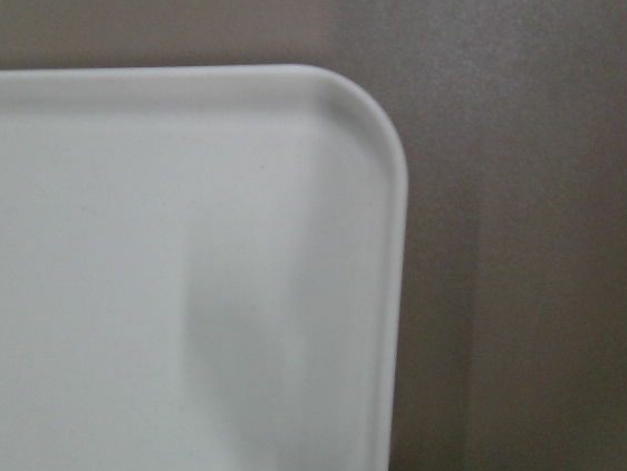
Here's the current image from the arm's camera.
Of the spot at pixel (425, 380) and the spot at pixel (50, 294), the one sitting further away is the spot at pixel (50, 294).
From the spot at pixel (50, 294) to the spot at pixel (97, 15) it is 99 millimeters.
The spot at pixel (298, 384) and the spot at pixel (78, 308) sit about 82 millimeters from each other.
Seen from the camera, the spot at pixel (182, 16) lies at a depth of 172 millimeters.
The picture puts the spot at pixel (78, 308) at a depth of 177 millimeters.
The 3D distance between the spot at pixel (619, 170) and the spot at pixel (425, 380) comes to 79 millimeters.
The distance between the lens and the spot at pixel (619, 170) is 142 millimeters.
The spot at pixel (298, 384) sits 160 millimeters from the camera.
